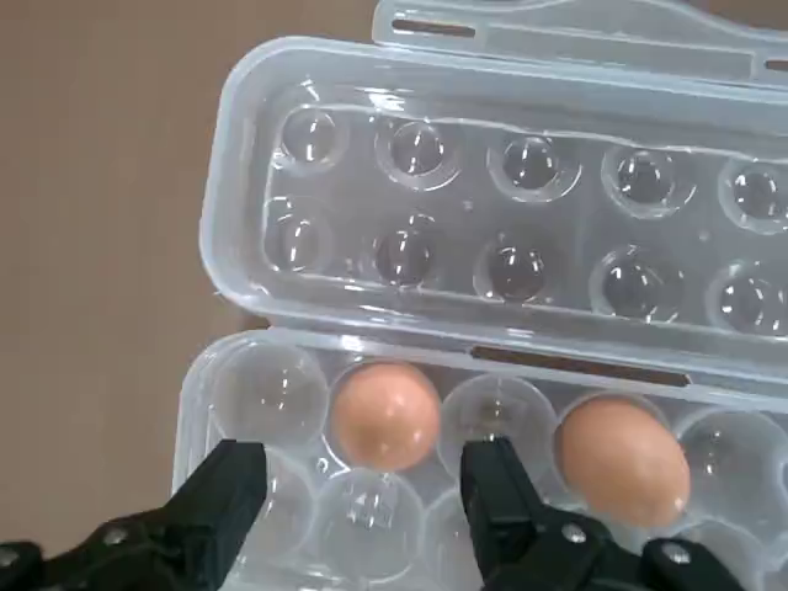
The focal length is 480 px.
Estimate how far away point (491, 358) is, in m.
0.184
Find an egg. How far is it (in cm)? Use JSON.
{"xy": [387, 405], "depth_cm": 17.6}
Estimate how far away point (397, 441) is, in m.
0.176
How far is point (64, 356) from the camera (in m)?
0.226
